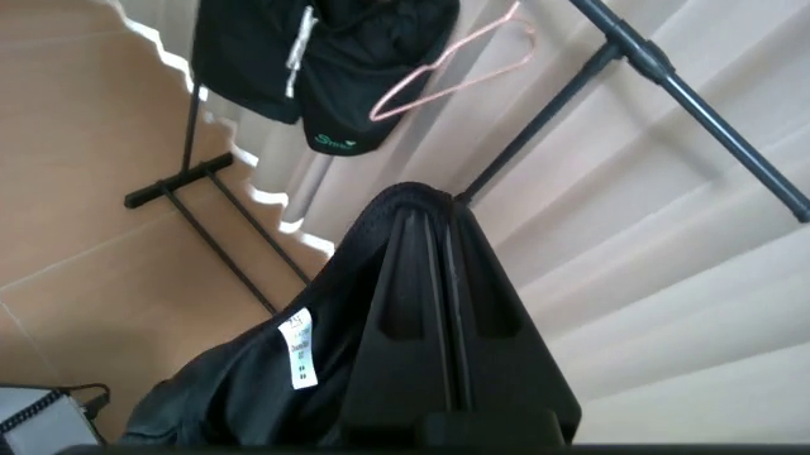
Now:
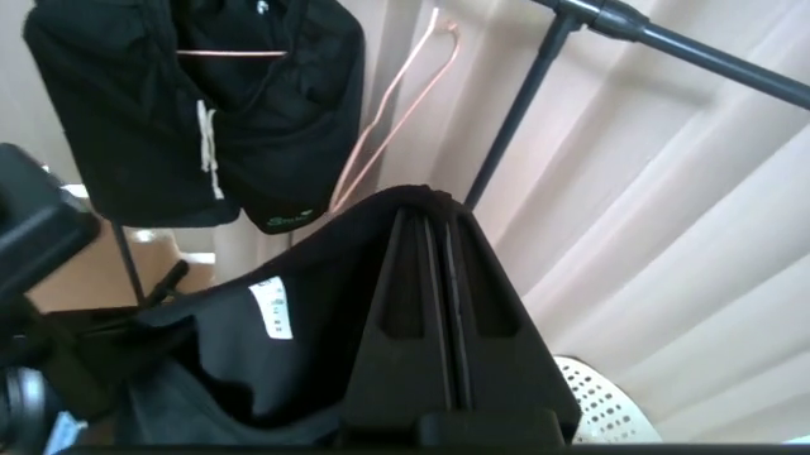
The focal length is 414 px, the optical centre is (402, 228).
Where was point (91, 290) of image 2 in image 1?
[149, 143]
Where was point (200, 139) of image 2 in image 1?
[295, 38]
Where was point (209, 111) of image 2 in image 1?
[313, 19]
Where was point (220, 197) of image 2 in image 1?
[290, 96]
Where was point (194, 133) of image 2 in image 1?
[293, 31]
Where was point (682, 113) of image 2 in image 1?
[694, 181]
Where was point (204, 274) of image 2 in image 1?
[243, 173]
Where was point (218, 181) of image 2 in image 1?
[294, 81]
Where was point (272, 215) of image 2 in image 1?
[323, 132]
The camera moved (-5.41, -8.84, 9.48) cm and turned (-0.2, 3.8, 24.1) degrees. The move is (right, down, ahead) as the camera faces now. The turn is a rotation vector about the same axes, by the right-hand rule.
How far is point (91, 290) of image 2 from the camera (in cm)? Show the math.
In image 1: (149, 143)
Lens distortion: small
With the camera's turn undone = (149, 143) rotated by (0.2, -3.8, -24.1) degrees = (96, 259)
Disparity in y = 259 − 290 = -31 px
Pixels from centre = 259 − 228 = 31 px
Depth = (focal length × move down − pixels from centre × move ahead) ÷ disparity = (414 × (-8.84) − 31 × 9.48) ÷ (-31) = (-3659.76 − 293.88) ÷ (-31) = -3953.64 ÷ (-31) = 127.5 cm
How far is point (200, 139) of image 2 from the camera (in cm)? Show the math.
In image 1: (295, 38)
Lens distortion: small
With the camera's turn undone = (295, 38) rotated by (0.2, -3.8, -24.1) degrees = (195, 99)
Disparity in y = 99 − 139 = -40 px
Pixels from centre = 99 − 228 = -129 px
Depth = (focal length × move down − pixels from centre × move ahead) ÷ disparity = (414 × (-8.84) − (-129) × 9.48) ÷ (-40) = (-3659.76 − (-1222.92)) ÷ (-40) = -2436.84 ÷ (-40) = 60.9 cm
